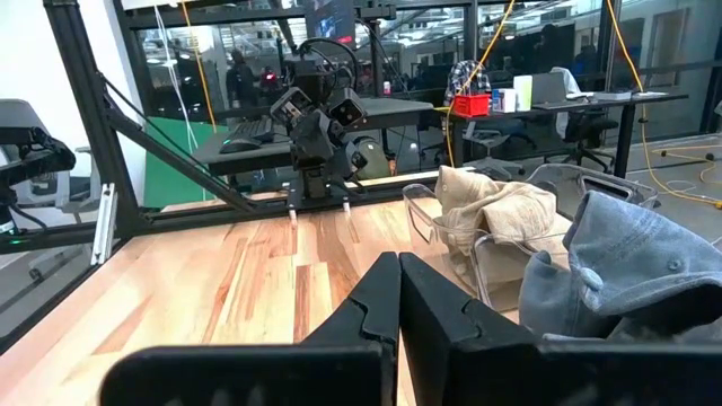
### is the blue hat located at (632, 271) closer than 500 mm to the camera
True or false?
True.

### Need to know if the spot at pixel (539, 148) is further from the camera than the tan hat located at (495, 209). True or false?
True.

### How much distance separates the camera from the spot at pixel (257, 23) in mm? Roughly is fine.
Around 3164 mm.

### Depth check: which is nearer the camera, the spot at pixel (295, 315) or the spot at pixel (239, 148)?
The spot at pixel (295, 315).

